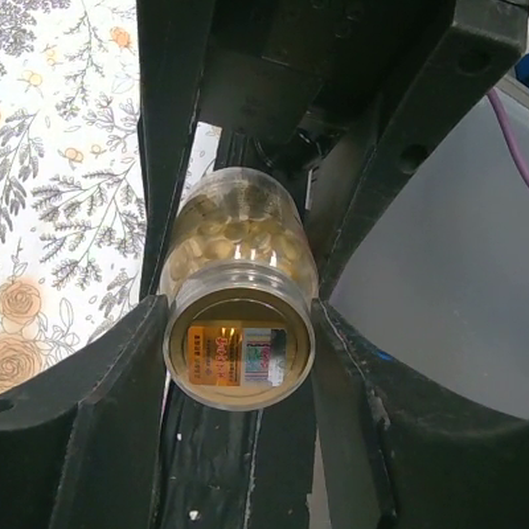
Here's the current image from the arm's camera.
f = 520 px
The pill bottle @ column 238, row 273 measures 46 mm across.
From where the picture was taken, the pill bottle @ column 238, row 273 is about 132 mm away.
